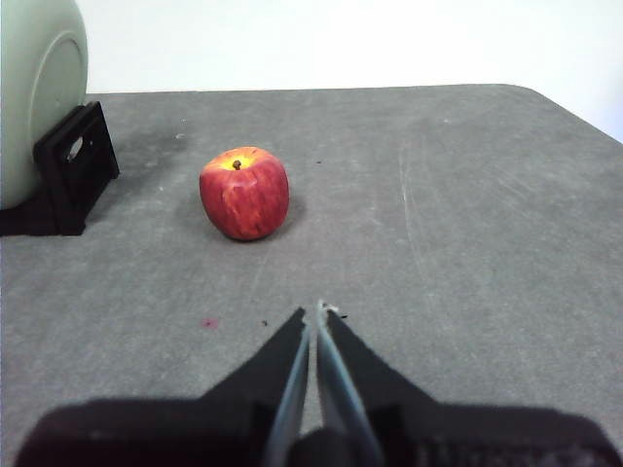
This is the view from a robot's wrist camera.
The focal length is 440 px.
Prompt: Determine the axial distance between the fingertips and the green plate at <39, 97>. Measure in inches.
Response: 8.9

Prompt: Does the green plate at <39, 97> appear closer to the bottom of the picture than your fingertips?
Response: No

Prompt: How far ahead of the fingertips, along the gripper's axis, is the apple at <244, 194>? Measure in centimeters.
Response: 20.6

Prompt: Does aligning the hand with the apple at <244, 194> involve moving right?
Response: No

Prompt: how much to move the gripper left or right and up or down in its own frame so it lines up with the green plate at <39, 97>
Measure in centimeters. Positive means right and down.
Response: (-20.7, -4.7)

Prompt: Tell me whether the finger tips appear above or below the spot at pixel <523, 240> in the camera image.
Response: Below

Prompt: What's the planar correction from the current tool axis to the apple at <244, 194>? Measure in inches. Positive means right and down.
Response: (-2.2, 0.8)

